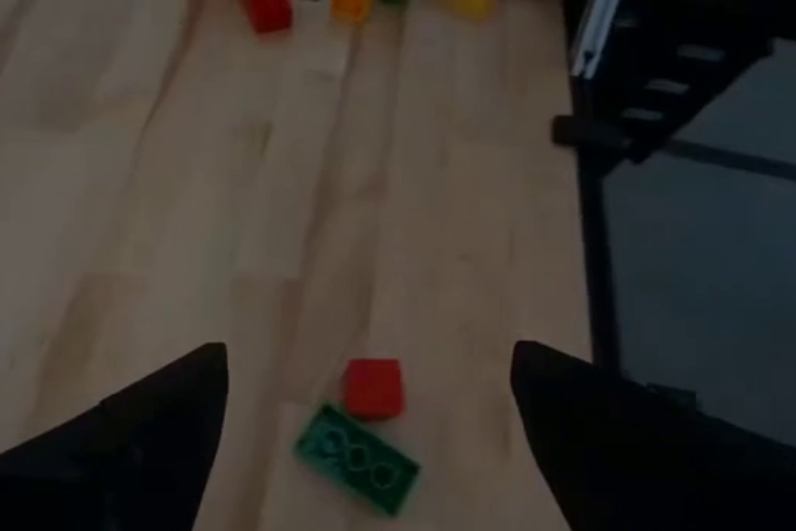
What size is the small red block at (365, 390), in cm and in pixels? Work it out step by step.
Physical span ~ 3.5 cm
Edge pixels: (341, 390), (404, 390)
Span in the image = 404 - 341 = 63 px
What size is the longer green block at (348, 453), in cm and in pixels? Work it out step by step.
Physical span ~ 6.4 cm
Edge pixels: (308, 425), (407, 496)
Span in the image = sqrt((407 - 308)**2 + (496 - 425)**2) = 122 px
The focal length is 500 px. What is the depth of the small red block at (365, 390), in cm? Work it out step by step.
Depth = focal length * physical span / span in the image = 500 * 3.5 / 63 = 27.8 cm
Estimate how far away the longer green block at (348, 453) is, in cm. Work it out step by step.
Depth = focal length * physical span / span in the image = 500 * 6.4 / 122 = 26.2 cm
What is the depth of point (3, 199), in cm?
33.2
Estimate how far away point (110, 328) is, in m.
0.30
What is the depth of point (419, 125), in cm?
39.8
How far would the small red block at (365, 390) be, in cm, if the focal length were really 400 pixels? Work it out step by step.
Depth = focal length * physical span / span in the image = 400 * 3.5 / 63 = 22.2 cm
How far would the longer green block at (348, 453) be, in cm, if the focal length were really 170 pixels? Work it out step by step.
Depth = focal length * physical span / span in the image = 170 * 6.4 / 122 = 8.9 cm
